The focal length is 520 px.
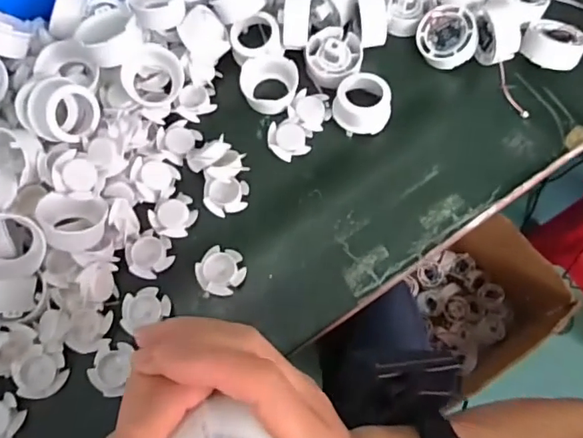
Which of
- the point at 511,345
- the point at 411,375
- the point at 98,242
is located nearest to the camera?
the point at 411,375

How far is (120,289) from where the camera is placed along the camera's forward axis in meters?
0.446

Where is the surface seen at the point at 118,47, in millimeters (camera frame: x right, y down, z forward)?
(-148, -147, 445)

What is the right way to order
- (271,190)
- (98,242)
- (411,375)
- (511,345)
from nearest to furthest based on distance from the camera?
(411,375)
(98,242)
(271,190)
(511,345)

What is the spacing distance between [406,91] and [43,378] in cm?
42.0

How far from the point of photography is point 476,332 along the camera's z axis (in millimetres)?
1063

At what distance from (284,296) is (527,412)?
19.9 cm

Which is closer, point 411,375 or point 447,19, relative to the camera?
point 411,375

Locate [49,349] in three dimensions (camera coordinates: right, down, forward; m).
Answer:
(-0.195, 0.105, 0.419)

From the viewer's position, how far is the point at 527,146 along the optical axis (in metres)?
0.476

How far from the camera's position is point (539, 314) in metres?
0.981

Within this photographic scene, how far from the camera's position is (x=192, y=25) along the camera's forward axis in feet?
1.593

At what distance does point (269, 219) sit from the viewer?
47.0cm

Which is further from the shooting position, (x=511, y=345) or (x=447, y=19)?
(x=511, y=345)

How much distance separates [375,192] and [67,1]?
1.117ft

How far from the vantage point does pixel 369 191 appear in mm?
531

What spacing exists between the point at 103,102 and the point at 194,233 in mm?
152

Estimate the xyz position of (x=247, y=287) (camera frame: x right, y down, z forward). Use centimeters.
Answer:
(-3.8, 5.9, 44.7)

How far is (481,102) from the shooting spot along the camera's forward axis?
53.1 centimetres

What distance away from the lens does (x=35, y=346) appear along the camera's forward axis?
1.360ft

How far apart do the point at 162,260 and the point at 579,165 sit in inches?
39.10

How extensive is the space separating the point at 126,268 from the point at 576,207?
3.207 ft

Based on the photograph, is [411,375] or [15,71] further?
[15,71]
